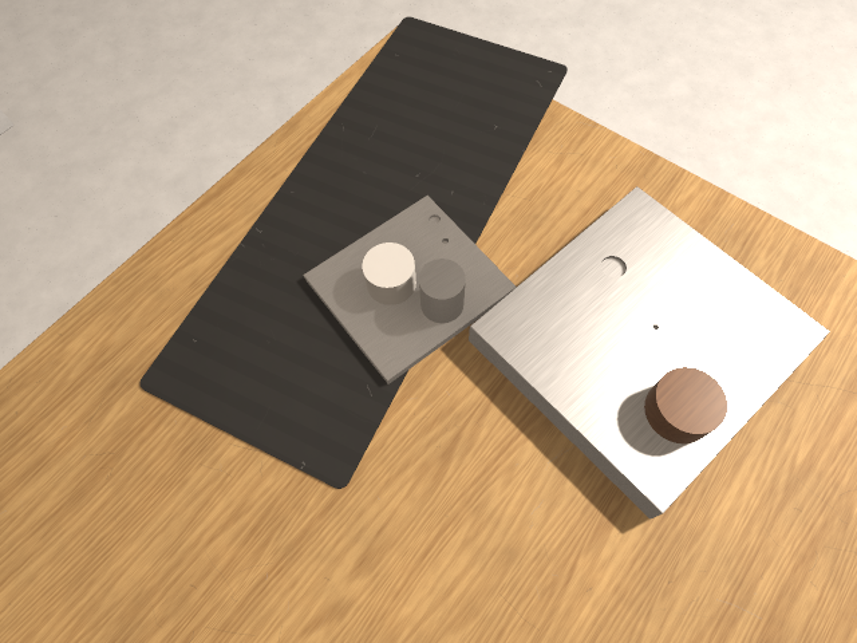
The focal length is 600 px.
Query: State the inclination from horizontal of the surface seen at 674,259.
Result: 0°.
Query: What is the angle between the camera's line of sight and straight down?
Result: 26°.
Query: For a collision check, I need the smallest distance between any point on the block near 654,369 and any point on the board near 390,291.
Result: 0.6 centimeters.
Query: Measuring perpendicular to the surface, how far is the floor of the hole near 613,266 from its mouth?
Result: 0.4 centimeters.
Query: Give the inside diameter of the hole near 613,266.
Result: 2.2 centimeters.
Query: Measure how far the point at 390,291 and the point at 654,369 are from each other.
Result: 22.4 centimeters.
